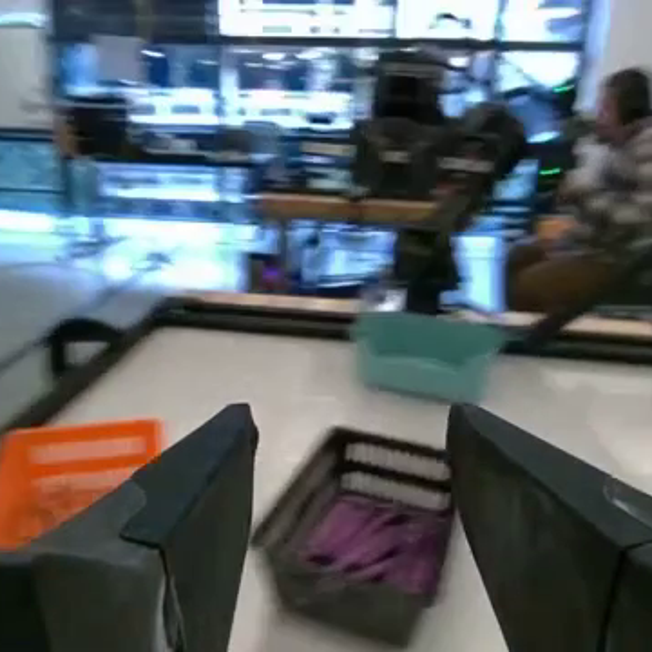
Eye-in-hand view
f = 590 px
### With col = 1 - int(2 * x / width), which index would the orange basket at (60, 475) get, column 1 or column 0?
column 1

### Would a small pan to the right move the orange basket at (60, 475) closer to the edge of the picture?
yes

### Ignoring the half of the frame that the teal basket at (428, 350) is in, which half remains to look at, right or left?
left

